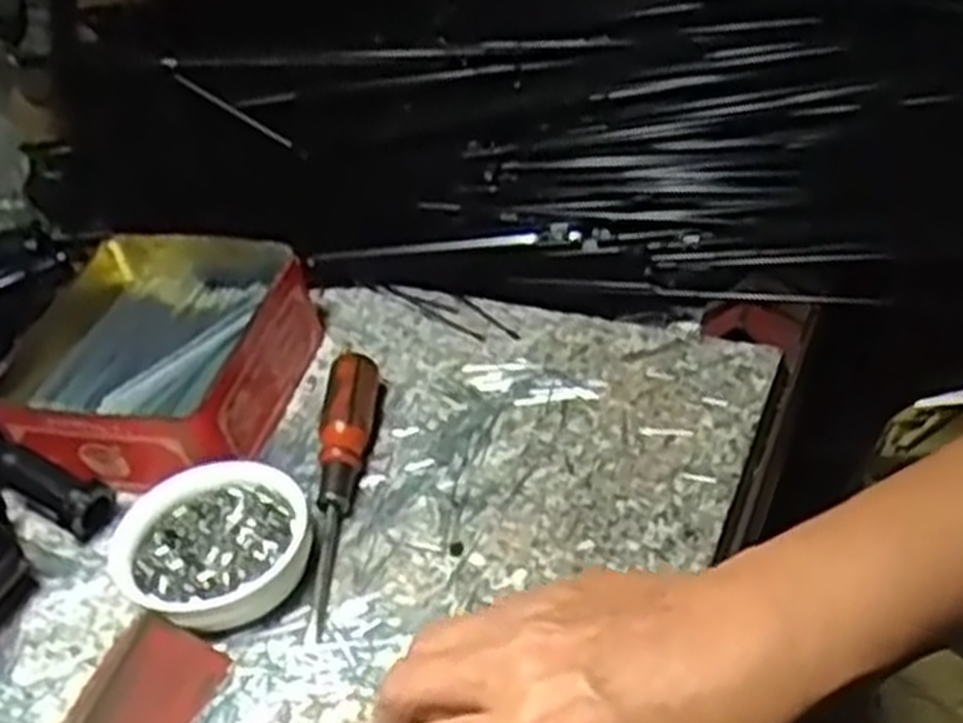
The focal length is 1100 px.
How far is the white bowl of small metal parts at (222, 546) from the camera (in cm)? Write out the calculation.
Edges: (108, 546), (312, 546)
Physical span parallel to the image plane ≈ 7.9 cm
Span in the image = 312 - 108 = 204 px
Distance = focal length · physical span / span in the image = 1100 · 7.9 / 204 = 42.6 cm
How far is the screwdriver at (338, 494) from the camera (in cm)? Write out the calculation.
Edges: (373, 360), (314, 637)
Physical span parallel to the image plane ≈ 11.7 cm
Span in the image = √((373 - 314)² + (637 - 360)²) = 283 px
Distance = focal length · physical span / span in the image = 1100 · 11.7 / 283 = 45.5 cm
